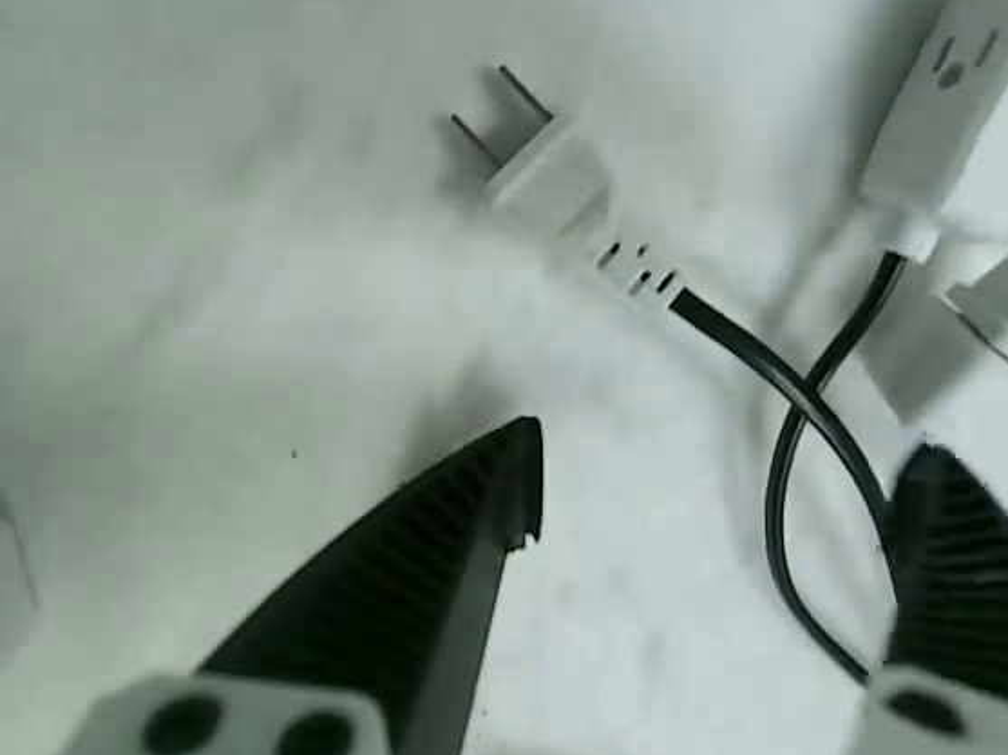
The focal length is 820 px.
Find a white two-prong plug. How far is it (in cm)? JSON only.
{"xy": [552, 183], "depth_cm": 15.5}
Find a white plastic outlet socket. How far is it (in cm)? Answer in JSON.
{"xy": [1003, 89], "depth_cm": 14.0}
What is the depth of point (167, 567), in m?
0.169
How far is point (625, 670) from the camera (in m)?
0.186
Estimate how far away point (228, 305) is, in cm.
15.9
